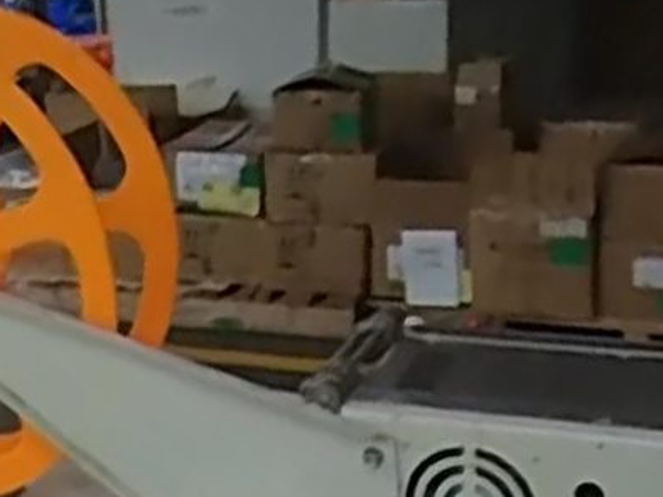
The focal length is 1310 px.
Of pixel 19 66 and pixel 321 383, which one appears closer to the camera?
pixel 321 383

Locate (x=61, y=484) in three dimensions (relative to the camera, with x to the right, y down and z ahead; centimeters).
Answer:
(-20.8, 18.2, 99.7)

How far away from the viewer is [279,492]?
759mm

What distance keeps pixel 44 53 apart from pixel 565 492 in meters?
0.431

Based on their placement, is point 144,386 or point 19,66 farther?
point 19,66

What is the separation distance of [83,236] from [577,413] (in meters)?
0.303

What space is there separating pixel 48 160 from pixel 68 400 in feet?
0.489

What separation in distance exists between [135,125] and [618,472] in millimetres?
380

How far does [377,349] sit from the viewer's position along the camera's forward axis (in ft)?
2.776

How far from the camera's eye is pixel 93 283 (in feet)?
2.591

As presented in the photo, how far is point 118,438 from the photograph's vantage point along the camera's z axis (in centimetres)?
78.5

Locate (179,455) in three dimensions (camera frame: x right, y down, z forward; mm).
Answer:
(-90, 123, 769)

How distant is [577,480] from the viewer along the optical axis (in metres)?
0.716

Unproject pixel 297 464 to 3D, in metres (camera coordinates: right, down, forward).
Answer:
(-0.020, 0.124, 0.753)

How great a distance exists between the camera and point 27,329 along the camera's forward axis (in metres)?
0.805

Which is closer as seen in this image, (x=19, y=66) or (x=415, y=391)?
(x=415, y=391)

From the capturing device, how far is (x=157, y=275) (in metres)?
0.883

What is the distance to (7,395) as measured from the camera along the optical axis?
81.8 cm

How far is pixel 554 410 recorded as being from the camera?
28.53 inches

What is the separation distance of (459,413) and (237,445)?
13.0 cm

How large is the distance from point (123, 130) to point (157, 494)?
24.4 centimetres
